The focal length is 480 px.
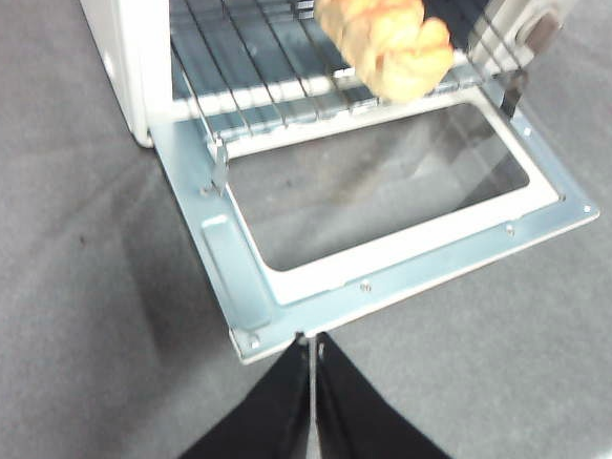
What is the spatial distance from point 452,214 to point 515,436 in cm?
14.8

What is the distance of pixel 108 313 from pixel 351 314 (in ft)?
0.471

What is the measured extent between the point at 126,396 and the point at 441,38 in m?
0.280

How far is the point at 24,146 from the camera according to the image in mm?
328

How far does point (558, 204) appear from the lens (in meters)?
0.359

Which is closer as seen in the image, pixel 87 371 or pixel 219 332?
pixel 87 371

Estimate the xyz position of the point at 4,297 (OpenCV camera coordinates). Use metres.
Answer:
(-0.173, 0.039, 0.277)

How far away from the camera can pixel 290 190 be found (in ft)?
1.175

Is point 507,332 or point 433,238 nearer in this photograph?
point 433,238

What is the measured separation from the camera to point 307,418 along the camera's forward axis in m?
0.103

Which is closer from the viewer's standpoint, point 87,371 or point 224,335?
point 87,371

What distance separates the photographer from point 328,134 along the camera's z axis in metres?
0.380

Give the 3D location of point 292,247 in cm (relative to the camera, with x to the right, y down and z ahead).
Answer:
(-1.0, 1.3, 33.5)

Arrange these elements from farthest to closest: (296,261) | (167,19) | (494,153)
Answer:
1. (494,153)
2. (296,261)
3. (167,19)

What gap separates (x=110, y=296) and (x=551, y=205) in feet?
1.031

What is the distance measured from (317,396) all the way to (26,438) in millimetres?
217

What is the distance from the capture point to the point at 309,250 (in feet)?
1.103

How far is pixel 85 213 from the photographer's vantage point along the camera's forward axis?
31.3 centimetres

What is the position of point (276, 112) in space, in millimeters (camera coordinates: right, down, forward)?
(-21, -83, 341)

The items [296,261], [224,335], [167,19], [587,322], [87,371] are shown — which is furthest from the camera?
[587,322]

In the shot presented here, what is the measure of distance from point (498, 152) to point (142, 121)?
0.996 feet

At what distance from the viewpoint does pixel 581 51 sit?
21.34 inches

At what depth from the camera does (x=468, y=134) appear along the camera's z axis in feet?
1.411
